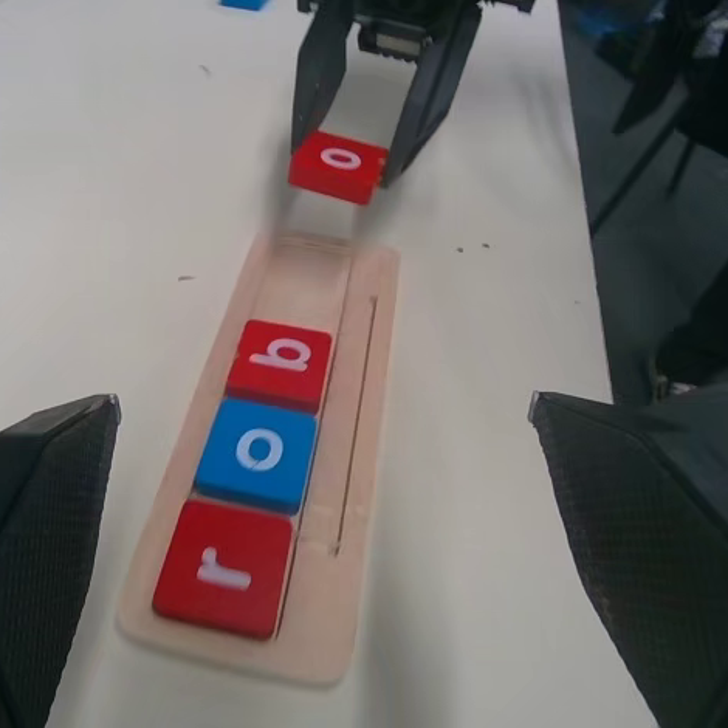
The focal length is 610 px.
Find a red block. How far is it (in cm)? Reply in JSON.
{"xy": [282, 360], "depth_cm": 20.1}
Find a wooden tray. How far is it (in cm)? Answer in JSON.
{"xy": [330, 285], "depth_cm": 23.8}
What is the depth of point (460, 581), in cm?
16.7
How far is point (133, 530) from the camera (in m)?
0.172
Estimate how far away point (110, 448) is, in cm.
10.3
